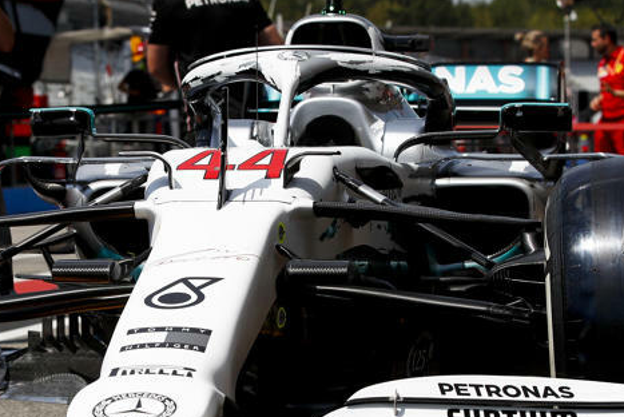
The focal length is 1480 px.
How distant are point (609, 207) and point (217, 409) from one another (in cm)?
125

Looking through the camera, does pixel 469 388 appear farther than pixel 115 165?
No

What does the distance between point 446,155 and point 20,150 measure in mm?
17651

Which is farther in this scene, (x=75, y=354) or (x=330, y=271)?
(x=75, y=354)

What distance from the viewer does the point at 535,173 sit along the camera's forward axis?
6073mm

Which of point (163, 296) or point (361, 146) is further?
point (361, 146)

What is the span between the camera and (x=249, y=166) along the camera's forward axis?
15.3ft

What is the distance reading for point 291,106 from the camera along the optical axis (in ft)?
18.2

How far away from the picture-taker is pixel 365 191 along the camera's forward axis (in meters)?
4.79

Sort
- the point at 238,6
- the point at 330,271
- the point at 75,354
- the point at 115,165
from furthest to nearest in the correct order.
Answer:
the point at 238,6 > the point at 115,165 > the point at 75,354 > the point at 330,271

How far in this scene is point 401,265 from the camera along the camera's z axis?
17.5ft

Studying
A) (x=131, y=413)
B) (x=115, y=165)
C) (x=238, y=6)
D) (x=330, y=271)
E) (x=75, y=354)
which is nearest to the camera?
(x=131, y=413)

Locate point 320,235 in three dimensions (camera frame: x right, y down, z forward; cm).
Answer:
(2, 9, 463)

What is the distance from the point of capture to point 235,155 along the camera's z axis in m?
4.78

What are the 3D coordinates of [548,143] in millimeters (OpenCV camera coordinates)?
(850, -232, 5457)

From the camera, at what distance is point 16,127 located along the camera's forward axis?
22.8 meters

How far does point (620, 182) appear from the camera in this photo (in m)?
4.14

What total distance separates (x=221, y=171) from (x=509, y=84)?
24.3 feet

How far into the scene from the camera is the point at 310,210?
4.50m

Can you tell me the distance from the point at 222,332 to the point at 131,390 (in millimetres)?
361

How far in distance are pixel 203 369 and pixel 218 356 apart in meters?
0.09

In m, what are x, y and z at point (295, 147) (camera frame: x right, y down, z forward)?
(-0.06, -0.21, 5.05)

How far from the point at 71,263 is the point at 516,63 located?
7.38 metres
